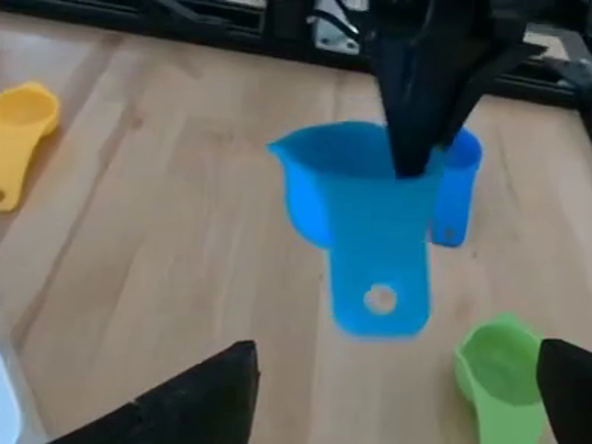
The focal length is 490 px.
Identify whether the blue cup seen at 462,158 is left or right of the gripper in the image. right
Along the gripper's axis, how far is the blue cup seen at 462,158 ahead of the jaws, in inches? 14.8
